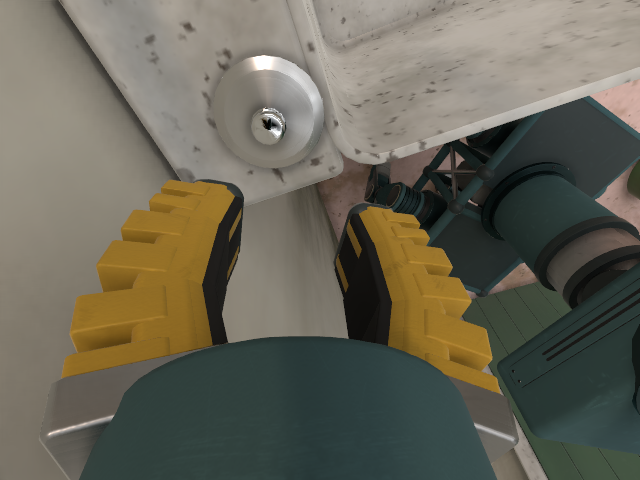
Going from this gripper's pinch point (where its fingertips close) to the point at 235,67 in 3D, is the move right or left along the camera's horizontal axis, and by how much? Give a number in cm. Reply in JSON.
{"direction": "left", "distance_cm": 3.7}

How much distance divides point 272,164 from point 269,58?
63 mm

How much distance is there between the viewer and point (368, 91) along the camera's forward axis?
1.023 ft

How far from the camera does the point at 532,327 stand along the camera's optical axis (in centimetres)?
146.1

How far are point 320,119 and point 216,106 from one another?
0.205ft

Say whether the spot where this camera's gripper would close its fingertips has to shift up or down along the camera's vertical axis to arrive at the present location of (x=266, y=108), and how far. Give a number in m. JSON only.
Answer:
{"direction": "up", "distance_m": 0.075}

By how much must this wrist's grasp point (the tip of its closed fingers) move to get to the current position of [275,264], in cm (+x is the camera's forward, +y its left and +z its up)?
(27.9, 4.5, -2.9)

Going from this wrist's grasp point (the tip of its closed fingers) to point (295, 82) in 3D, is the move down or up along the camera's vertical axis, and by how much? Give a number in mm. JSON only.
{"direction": "up", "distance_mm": 92}

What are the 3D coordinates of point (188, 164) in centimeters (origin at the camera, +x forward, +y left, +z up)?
(21.7, 8.9, 5.1)

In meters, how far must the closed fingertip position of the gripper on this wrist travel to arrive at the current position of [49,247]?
0.093

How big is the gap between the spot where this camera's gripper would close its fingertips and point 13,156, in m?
0.109

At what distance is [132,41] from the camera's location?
17.2 centimetres

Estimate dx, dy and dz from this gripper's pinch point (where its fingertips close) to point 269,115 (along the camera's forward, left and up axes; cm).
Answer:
(5.8, 1.8, 7.0)

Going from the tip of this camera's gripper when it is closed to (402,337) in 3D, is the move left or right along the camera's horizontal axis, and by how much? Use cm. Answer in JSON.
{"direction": "right", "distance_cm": 2.9}

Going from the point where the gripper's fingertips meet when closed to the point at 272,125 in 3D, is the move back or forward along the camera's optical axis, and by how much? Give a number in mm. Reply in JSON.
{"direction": "forward", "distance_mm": 61}

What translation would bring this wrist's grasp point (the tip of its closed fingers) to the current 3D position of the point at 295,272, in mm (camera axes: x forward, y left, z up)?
(365, 27, -47)

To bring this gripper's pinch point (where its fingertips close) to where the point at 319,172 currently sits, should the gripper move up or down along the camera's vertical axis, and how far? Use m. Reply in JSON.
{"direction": "up", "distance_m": 0.049}

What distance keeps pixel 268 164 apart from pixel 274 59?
0.063 meters

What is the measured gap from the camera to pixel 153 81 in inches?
7.28

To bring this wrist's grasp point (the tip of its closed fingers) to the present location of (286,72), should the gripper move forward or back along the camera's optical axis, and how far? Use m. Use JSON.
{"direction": "forward", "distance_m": 0.063}
